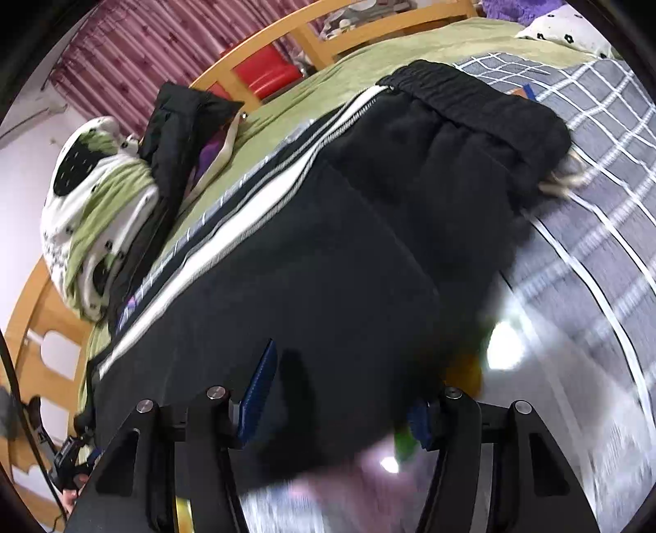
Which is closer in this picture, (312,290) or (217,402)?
(217,402)

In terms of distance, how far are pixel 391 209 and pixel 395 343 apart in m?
0.079

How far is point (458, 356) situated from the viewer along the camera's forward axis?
9.4cm

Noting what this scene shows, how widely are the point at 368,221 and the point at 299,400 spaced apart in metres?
0.112

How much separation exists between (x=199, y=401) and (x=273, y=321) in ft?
0.282

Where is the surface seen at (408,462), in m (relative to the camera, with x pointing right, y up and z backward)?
(0.032, -0.076, -0.082)

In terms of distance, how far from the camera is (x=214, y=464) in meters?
0.045

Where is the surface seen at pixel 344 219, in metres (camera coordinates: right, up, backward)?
(0.008, 0.039, -0.162)

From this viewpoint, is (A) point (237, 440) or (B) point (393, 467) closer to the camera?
(A) point (237, 440)

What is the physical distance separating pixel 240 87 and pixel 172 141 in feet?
1.164

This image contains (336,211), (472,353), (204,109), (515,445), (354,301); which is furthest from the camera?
(204,109)

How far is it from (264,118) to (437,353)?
66.6 centimetres

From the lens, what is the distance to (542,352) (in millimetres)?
74

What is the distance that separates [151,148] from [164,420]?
703 millimetres

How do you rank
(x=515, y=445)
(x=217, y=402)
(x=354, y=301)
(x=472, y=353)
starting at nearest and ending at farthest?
(x=515, y=445) → (x=217, y=402) → (x=472, y=353) → (x=354, y=301)

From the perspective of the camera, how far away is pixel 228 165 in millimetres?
485

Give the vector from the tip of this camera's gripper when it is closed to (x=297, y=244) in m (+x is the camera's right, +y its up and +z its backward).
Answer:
(-0.026, 0.060, -0.044)

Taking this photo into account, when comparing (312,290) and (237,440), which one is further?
(312,290)

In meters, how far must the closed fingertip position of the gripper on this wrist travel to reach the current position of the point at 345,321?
0.016

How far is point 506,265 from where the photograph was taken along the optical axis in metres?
0.099

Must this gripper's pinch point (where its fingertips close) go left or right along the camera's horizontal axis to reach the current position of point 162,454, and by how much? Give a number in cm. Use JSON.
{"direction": "left", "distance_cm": 5.2}

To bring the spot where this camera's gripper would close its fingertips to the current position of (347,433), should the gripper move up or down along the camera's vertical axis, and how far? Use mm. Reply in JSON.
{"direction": "down", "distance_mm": 36}

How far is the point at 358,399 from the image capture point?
10.9 centimetres

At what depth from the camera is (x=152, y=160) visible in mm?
433

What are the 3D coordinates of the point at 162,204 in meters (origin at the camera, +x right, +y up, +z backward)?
(-0.354, 0.155, -0.423)

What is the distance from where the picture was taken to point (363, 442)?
99 mm

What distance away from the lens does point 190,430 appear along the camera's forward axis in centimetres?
5.4
